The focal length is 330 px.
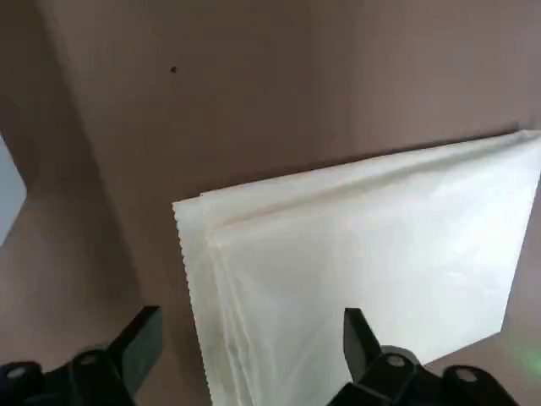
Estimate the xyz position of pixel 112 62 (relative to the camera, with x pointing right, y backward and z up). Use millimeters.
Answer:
(-89, -182, 81)

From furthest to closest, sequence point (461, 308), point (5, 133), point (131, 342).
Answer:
point (461, 308) > point (5, 133) > point (131, 342)

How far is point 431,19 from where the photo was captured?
249 mm

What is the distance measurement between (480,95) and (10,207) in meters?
0.363

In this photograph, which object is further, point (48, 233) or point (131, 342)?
point (48, 233)

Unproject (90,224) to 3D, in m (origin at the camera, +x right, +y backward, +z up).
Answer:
(-0.115, -0.207, -0.011)

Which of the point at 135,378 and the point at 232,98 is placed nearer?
the point at 135,378

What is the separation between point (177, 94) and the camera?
0.662 ft

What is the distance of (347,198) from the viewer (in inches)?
10.14

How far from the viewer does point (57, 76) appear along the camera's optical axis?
17.3 cm

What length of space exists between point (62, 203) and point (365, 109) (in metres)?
0.219

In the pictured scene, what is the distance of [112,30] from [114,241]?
126mm

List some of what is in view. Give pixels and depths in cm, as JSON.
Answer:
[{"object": "cloth", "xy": [364, 253], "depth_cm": 28.2}]

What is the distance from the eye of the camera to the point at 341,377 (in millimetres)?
328

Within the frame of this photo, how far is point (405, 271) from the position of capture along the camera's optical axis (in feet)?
1.011

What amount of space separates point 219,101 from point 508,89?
0.892 feet

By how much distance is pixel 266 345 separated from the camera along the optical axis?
0.279 m

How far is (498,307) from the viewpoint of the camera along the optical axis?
1.280 ft
